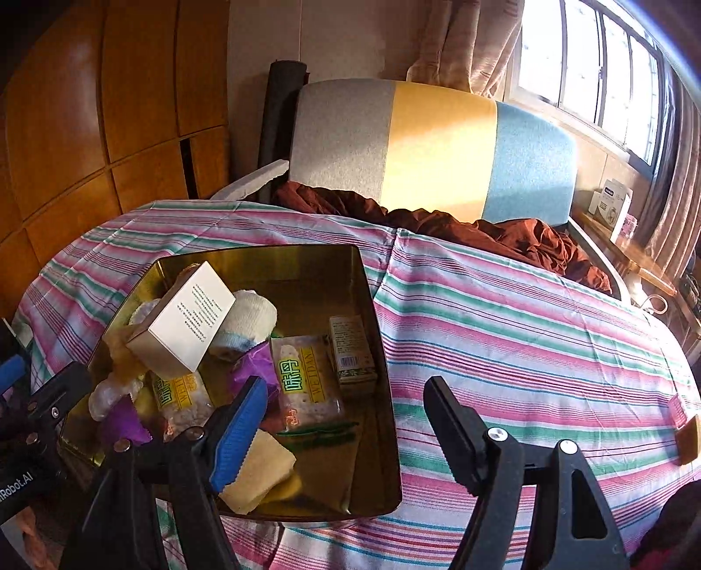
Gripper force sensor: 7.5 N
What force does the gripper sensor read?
The gripper force sensor reads 7.5 N.
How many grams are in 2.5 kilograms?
2,500 grams
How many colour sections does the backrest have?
Three sections
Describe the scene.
A table covered with a striped cloth holds a shiny metallic bin filled with packets, boxes and other small items. Black robot grippers reach in from the bottom of the view. Behind the table are a seat with a multicoloured backrest, wood panelling and a bright window.
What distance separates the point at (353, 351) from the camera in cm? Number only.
22.2
